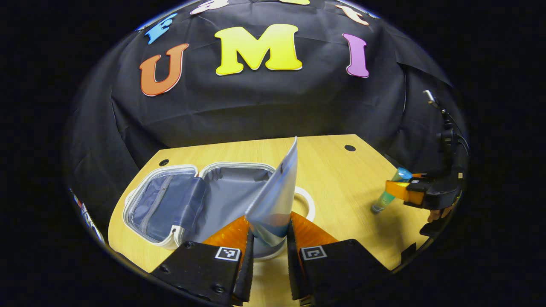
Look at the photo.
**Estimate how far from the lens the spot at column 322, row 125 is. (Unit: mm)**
Approx. 590 millimeters.

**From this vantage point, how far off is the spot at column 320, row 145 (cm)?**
Approx. 55.5 centimeters.

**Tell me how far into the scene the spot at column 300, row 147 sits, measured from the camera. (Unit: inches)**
Approx. 21.5 inches.

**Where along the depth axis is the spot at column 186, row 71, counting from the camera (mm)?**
Approx. 380 millimeters.

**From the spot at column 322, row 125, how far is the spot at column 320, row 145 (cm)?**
Approx. 11.7 centimeters.

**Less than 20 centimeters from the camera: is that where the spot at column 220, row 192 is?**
No.

